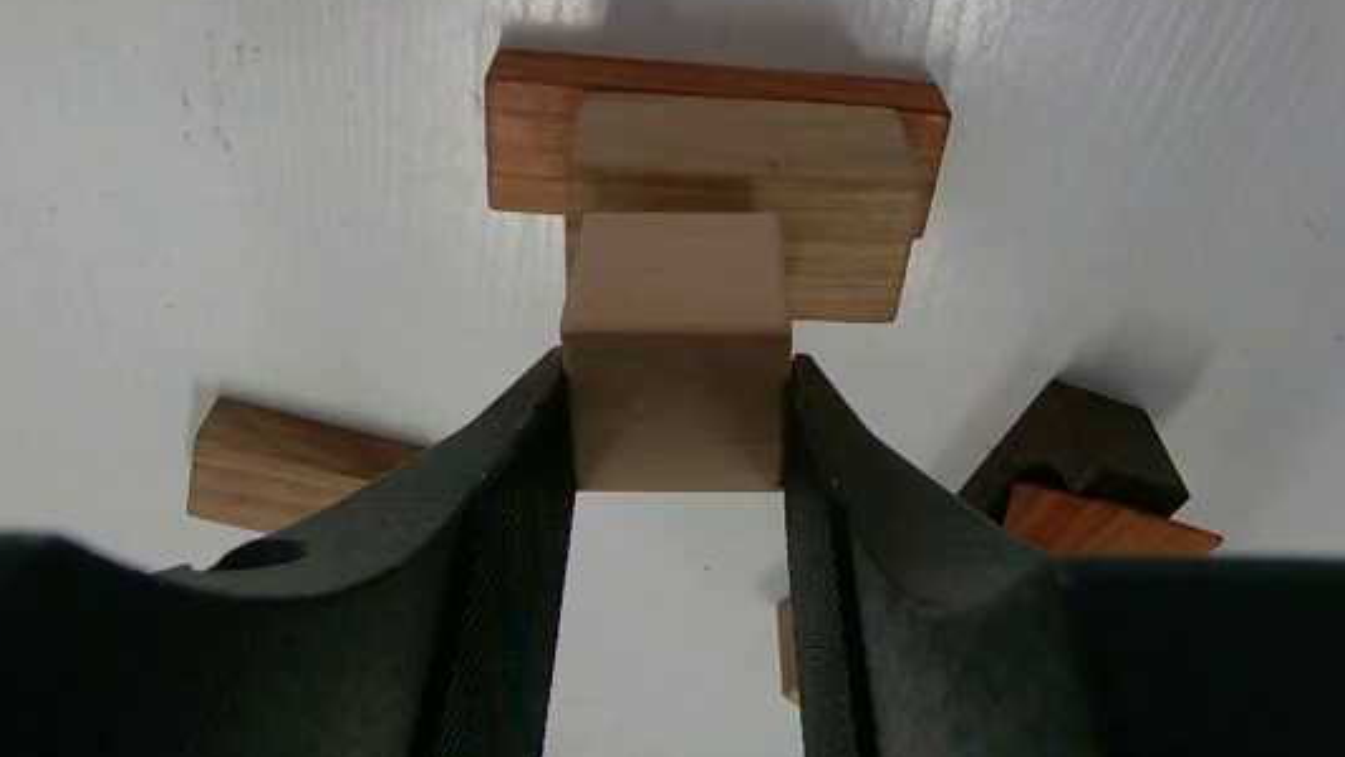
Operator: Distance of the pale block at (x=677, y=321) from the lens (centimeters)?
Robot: 12.5 cm.
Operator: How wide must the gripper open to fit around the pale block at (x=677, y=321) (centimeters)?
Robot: About 2.9 cm across.
